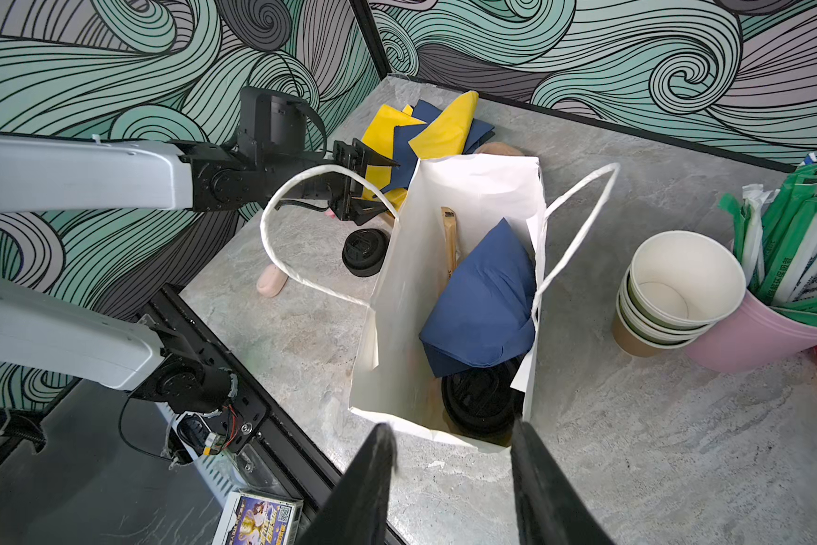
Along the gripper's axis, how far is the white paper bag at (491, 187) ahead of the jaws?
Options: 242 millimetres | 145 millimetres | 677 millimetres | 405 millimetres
242 millimetres
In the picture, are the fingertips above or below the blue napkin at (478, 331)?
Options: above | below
below
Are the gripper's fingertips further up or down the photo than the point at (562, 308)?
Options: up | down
down
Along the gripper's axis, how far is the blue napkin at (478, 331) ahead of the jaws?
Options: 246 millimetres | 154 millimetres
154 millimetres
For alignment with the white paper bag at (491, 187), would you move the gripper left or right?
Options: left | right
right
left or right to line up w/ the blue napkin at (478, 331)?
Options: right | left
right
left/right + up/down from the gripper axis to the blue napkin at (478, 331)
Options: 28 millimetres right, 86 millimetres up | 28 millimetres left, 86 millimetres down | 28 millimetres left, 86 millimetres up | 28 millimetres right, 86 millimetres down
28 millimetres right, 86 millimetres down
